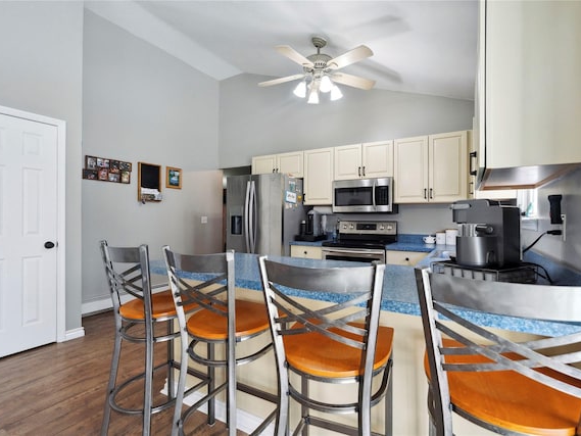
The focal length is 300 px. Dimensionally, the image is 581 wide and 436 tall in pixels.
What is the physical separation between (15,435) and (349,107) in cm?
442

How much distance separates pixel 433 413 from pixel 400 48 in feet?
9.01

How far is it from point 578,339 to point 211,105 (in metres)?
5.66

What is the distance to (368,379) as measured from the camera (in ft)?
2.85

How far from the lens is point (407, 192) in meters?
3.47

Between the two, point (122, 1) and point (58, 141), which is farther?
point (122, 1)

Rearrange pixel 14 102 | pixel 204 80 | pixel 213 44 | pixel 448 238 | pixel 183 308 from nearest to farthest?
pixel 183 308
pixel 14 102
pixel 448 238
pixel 213 44
pixel 204 80

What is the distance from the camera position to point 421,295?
712 mm

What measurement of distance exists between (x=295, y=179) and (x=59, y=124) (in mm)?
2616

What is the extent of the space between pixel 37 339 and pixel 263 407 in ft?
7.98

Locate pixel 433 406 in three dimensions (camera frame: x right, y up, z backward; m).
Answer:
(0.40, -0.53, -0.82)

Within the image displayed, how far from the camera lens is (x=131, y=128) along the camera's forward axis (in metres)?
4.15

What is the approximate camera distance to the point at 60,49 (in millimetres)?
2978

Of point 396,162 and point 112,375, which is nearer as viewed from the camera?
point 112,375

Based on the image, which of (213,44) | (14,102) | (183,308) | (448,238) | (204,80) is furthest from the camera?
(204,80)

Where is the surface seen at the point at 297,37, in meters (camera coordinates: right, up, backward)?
(0.08, 1.88, -3.07)

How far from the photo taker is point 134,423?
1.77 metres

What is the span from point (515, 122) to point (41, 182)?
3568 millimetres

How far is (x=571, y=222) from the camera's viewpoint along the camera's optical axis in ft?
4.29

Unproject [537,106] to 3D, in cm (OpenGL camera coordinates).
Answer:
(88, 40, -103)

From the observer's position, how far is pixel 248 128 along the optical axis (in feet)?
16.8

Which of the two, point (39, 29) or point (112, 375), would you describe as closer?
point (112, 375)

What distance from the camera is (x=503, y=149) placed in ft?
3.52
